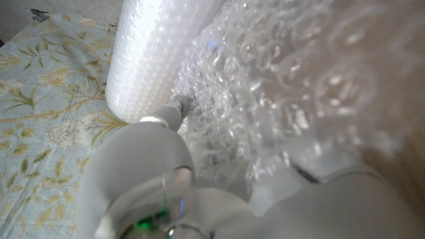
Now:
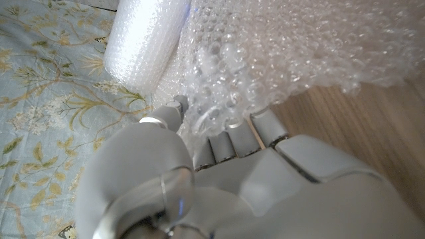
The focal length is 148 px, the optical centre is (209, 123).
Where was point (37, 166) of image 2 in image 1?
[53, 181]
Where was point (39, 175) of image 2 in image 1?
[52, 191]
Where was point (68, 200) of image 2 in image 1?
[67, 227]
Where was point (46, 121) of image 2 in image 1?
[74, 136]
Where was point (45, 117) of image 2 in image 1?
[74, 132]
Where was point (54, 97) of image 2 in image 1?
[87, 114]
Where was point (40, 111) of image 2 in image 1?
[73, 125]
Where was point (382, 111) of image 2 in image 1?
out of view
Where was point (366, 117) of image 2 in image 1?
out of view
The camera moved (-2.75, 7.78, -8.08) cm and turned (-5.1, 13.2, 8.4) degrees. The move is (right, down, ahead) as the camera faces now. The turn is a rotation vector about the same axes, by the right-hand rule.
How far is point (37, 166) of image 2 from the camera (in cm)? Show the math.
In image 1: (53, 181)
Lens distortion: small, but non-square pixels can throw off triangulation
Depth ≈ 39.9 cm
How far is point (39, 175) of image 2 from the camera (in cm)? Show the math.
In image 1: (52, 191)
Lens distortion: small, but non-square pixels can throw off triangulation
Depth ≈ 39.2 cm
